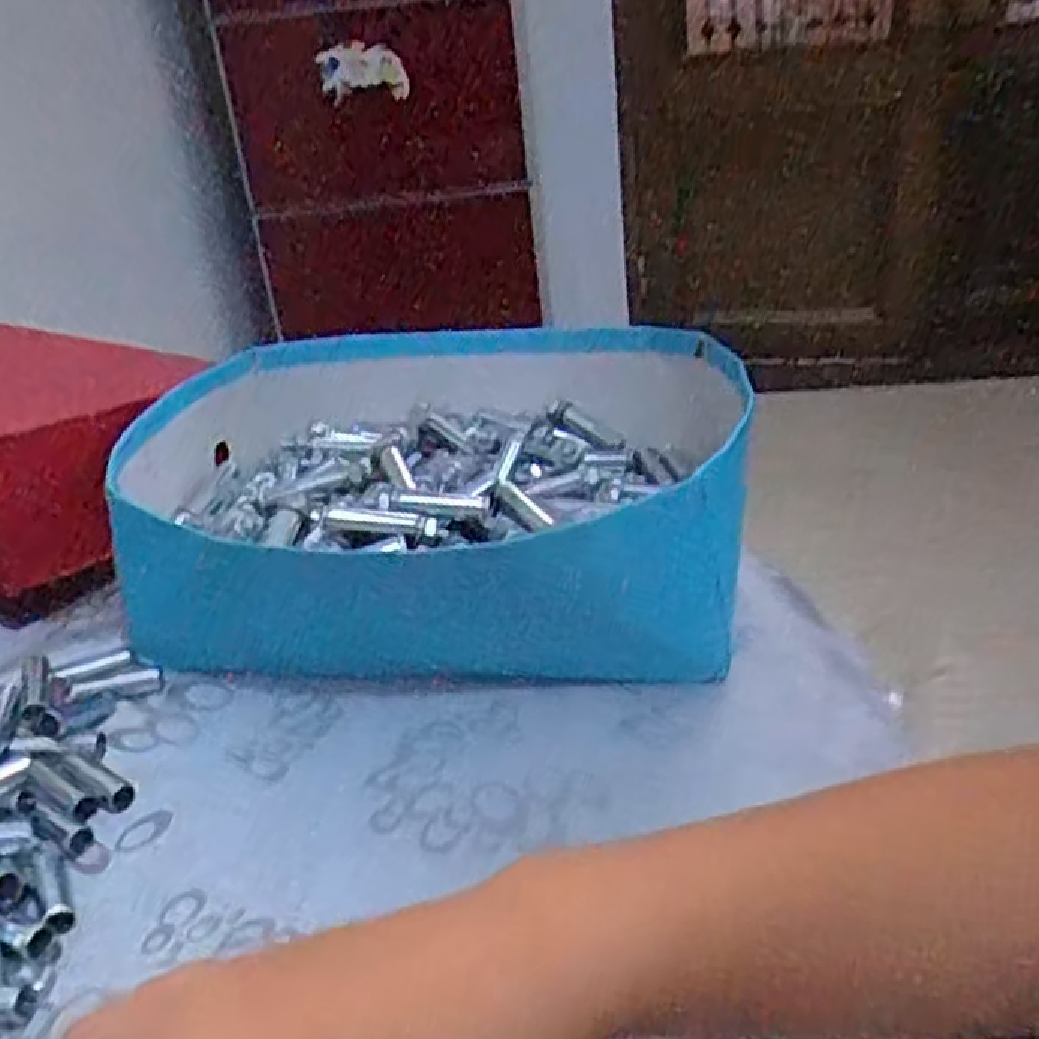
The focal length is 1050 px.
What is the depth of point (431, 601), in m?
0.493
